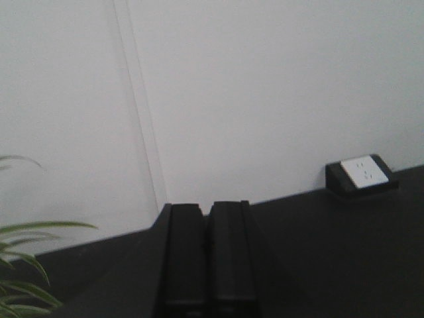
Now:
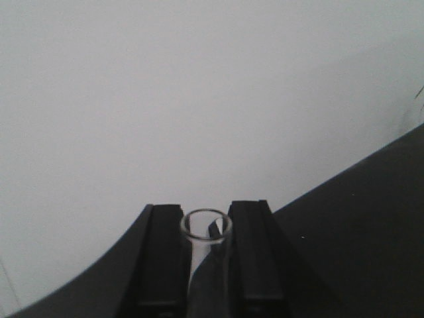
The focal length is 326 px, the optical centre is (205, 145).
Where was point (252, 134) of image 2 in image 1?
[398, 80]
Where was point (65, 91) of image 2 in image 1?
[223, 10]
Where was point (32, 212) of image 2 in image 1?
[182, 111]
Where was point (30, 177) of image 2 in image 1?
[184, 82]
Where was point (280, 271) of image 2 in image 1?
on the gripper
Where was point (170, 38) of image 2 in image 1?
out of view
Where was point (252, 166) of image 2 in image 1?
[389, 114]
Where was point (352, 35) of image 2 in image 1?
out of view
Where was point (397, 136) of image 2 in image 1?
out of view
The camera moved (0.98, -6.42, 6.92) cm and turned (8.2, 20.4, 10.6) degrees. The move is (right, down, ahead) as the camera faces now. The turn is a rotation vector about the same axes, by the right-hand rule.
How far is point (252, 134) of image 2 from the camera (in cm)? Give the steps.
In image 1: (398, 80)
Lens distortion: small
Corrected for the turn = (398, 80) rotated by (-8.2, -20.4, -10.6) degrees = (253, 113)
Disparity in y = 113 - 134 = -21 px
Pixels from centre = 113 - 145 = -32 px
Depth = (focal length * move down - pixels from centre * move ahead) / disparity = (326 * (-6.42) - (-32) * 6.92) / (-21) = (-2092.92 - (-221.44)) / (-21) = -1871.48 / (-21) = 89.1 cm
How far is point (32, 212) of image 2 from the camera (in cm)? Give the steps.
In image 1: (182, 111)
Lens distortion: small
Corrected for the turn = (182, 111) rotated by (-8.2, -20.4, -10.6) degrees = (56, 174)
Disparity in y = 174 - 212 = -38 px
Pixels from centre = 174 - 145 = 29 px
Depth = (focal length * move down - pixels from centre * move ahead) / disparity = (326 * (-6.42) - 29 * 6.92) / (-38) = (-2092.92 - 200.68) / (-38) = -2293.6 / (-38) = 60.4 cm
